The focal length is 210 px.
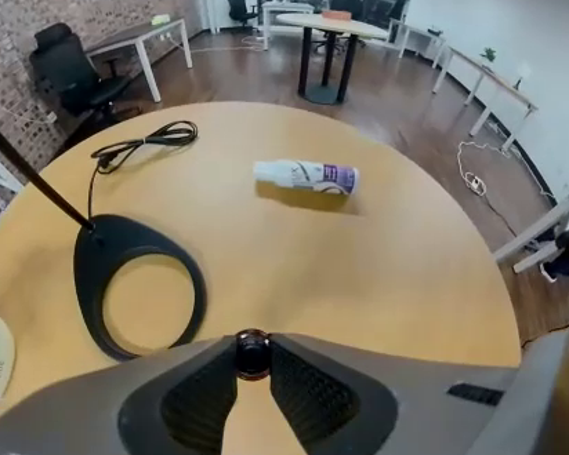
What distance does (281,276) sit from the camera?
0.229 m

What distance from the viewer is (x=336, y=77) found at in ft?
7.947

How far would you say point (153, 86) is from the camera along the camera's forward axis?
1.677 m

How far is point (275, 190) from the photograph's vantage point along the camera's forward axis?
291mm

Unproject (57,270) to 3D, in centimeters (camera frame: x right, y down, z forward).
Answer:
(-30.9, 6.3, 18.3)

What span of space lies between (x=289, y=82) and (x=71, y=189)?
2690mm

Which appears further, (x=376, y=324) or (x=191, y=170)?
(x=191, y=170)

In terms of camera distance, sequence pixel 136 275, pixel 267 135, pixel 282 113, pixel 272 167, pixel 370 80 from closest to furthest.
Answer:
pixel 136 275, pixel 272 167, pixel 267 135, pixel 282 113, pixel 370 80

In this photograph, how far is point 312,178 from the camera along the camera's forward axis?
0.871 ft

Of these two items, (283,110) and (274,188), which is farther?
(283,110)

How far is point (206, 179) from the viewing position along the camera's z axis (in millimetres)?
289

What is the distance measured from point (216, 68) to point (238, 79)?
609 mm

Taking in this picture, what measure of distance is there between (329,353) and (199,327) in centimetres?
16.1

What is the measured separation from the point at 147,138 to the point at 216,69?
10.077 ft

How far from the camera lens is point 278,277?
0.228m

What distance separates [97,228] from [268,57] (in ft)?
12.349

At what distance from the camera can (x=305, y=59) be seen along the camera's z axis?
1.757 meters

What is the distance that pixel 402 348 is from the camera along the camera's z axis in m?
0.202

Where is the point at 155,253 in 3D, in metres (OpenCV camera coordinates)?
(-0.153, 0.031, 0.218)

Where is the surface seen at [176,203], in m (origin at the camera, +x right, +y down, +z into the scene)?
(-0.149, -0.034, 0.262)

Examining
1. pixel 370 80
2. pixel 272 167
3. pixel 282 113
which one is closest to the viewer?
pixel 272 167

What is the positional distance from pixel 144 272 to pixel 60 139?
241.8 cm

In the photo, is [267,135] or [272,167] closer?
[272,167]
